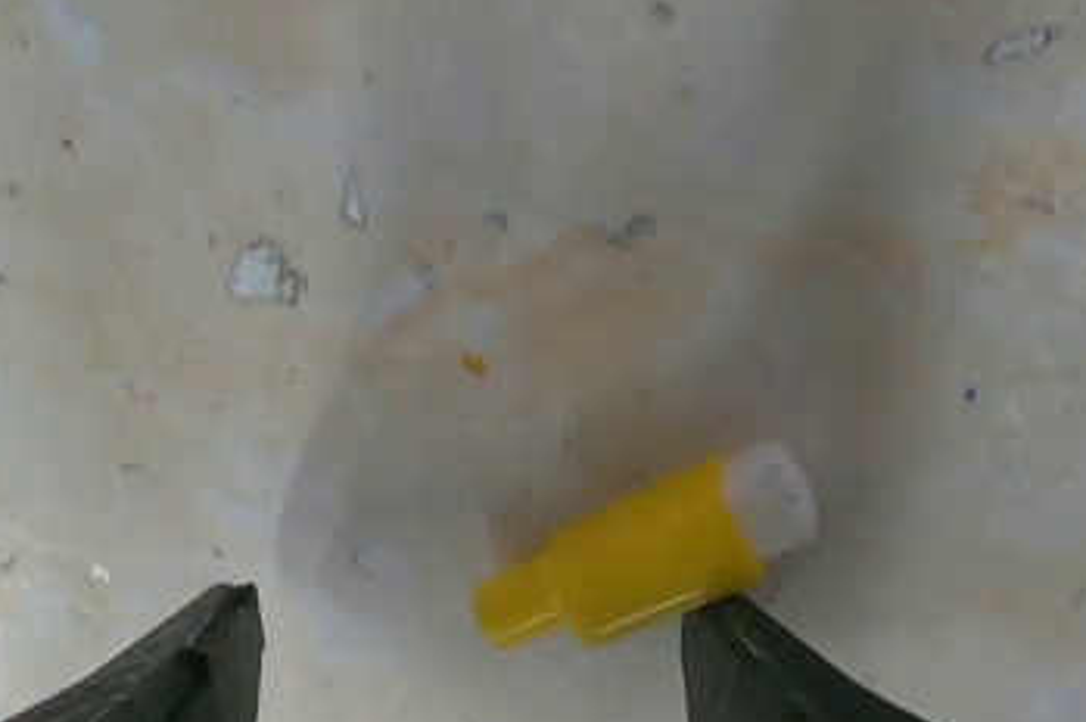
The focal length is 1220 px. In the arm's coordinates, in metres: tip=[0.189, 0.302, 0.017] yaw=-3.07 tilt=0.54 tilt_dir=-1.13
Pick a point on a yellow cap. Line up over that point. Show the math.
Yellow cap: pixel (670, 549)
Where the gripper would land: (482, 601)
Offset right in the image ≈ 0.023 m
Offset up in the image ≈ 0.011 m
Image right, in the arm's axes = (cos(yaw), sin(yaw)) = (cos(-3.07), sin(-3.07)) = (-0.997, -0.072)
Image up, in the arm's axes = (-sin(yaw), cos(yaw)) = (0.072, -0.997)
Move = offset right × image right + offset up × image up = 0.023 × (-0.997, -0.072) + 0.011 × (0.072, -0.997) = (-0.022, -0.013) m
Target = tip + move = (0.189, 0.302) + (-0.022, -0.013) = (0.167, 0.289) m
Length of the move = √((-0.022)² + (-0.013)²) = 0.026 m
Lined up to begin with (within 0.02 m)? 0.026 ≥ 0.02, so no
